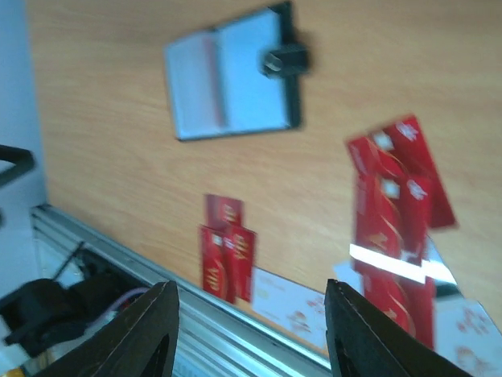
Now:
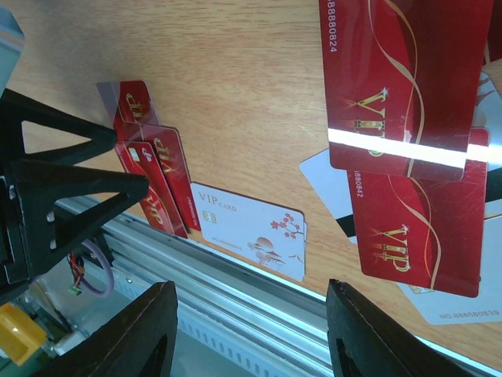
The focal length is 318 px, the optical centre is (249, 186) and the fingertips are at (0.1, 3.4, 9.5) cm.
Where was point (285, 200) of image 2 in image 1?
[320, 287]
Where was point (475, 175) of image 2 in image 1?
[430, 286]
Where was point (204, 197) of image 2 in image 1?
[263, 279]
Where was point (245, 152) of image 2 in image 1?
[299, 254]
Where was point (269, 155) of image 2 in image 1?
[315, 258]
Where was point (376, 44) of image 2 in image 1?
[379, 213]
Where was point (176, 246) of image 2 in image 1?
[222, 314]
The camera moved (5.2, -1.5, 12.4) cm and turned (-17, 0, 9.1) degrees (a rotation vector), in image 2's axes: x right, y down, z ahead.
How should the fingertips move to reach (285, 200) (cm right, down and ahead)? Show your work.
Same point in image 1: (320, 287)
Lens distortion: small
Corrected for the turn = (320, 287) rotated by (17, 0, -9.1) degrees = (324, 178)
Parallax in x = 324 - 285 = 39 px
Pixels from centre = 324 - 249 = 75 px
Depth = (focal length * move right - pixels from centre * move ahead) / parallax = (318 * 5.2 - 75 * 12.4) / 39 = (1653.6 - 930) / 39 = 723.6 / 39 = 18.6 cm
Right of the camera = (x - centre x) * depth / focal length = (285 - 249) * 18.6 / 318 = 2.1 cm
Down from the camera = (y - centre y) * depth / focal length = (200 - 186) * 18.6 / 318 = 0.8 cm
From the fingertips = (right, down, depth) - fingertips = (2.1, 0.8, 18.6) - (0.1, 3.4, 9.5) = (2.0, -2.6, 9.1) cm
If I closed now, would that point be between the fingertips? no
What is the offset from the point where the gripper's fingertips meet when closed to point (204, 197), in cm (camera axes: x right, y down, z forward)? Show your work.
Same point in image 1: (263, 279)
Lens distortion: small
Corrected for the turn = (263, 279) rotated by (17, 0, -9.1) degrees = (269, 179)
Parallax in x = 269 - 204 = 65 px
Pixels from centre = 269 - 249 = 20 px
Depth = (focal length * move right - pixels from centre * move ahead) / parallax = (318 * 5.2 - 20 * 12.4) / 65 = (1653.6 - 248) / 65 = 1405.6 / 65 = 21.6 cm
Right of the camera = (x - centre x) * depth / focal length = (204 - 249) * 21.6 / 318 = -3.1 cm
Down from the camera = (y - centre y) * depth / focal length = (197 - 186) * 21.6 / 318 = 0.7 cm
From the fingertips = (right, down, depth) - fingertips = (-3.1, 0.7, 21.6) - (0.1, 3.4, 9.5) = (-3.2, -2.7, 12.1) cm
If I closed now, would that point be between the fingertips? no
